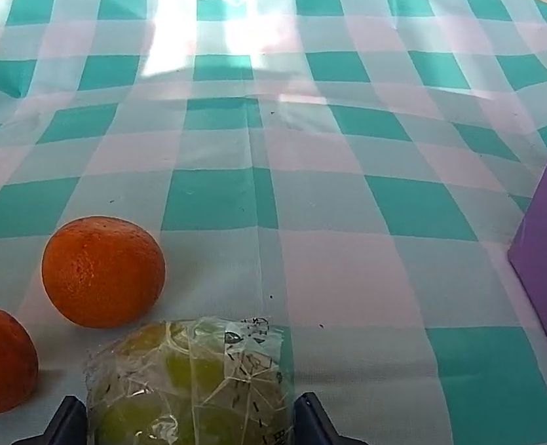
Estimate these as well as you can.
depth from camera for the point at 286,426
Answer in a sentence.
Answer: The range from the camera to the point at 286,426 is 96 mm.
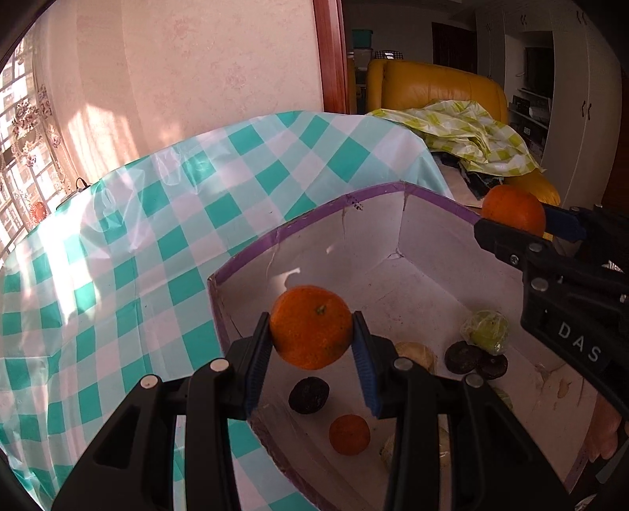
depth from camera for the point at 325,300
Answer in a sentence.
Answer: The range from the camera to the point at 325,300 is 109 mm.
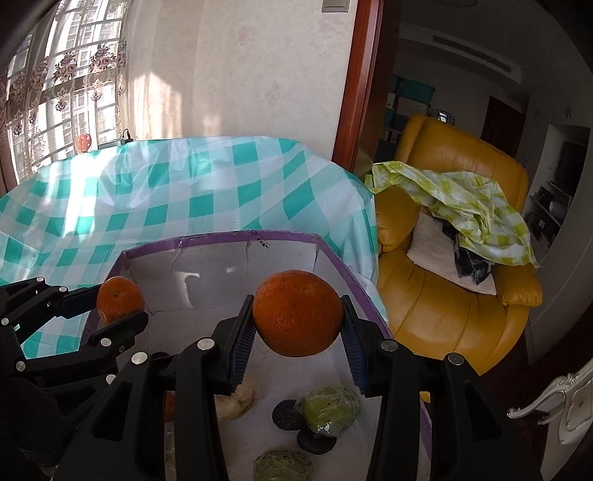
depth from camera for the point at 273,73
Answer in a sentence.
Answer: The range from the camera to the point at 273,73 is 618 mm.
